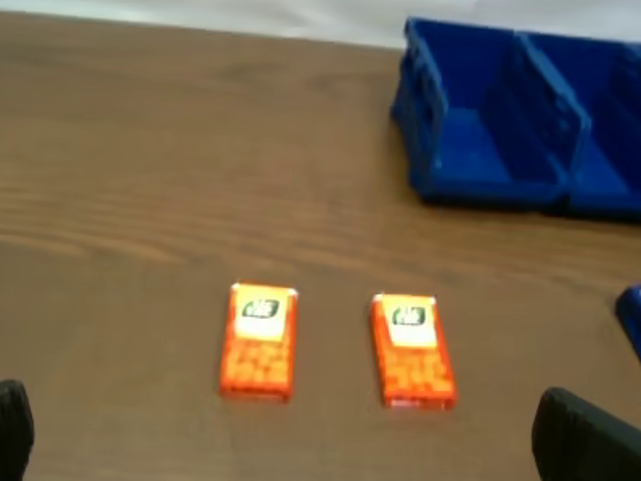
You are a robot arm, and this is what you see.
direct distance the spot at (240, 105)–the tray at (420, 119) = 16.7 cm
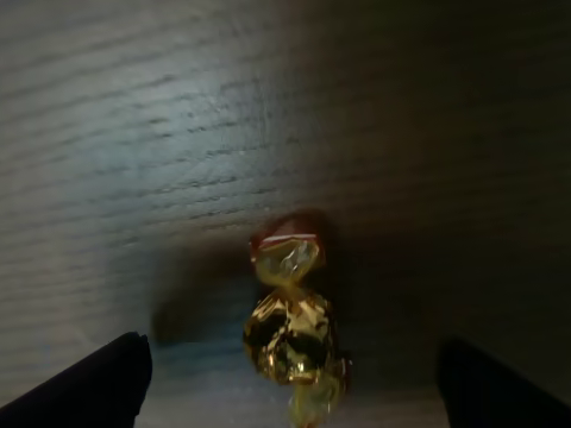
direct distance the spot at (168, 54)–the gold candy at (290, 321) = 6.3 cm
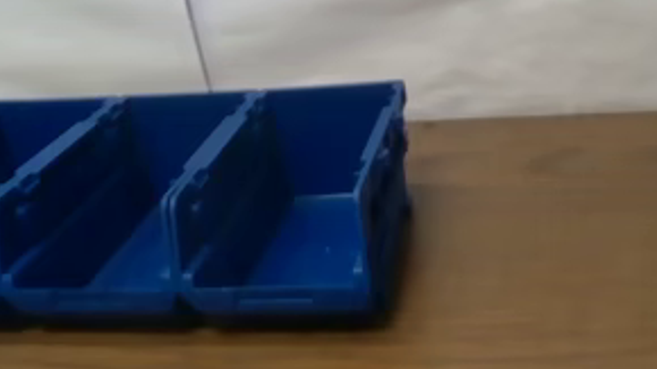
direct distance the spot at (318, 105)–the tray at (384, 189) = 10.8 cm
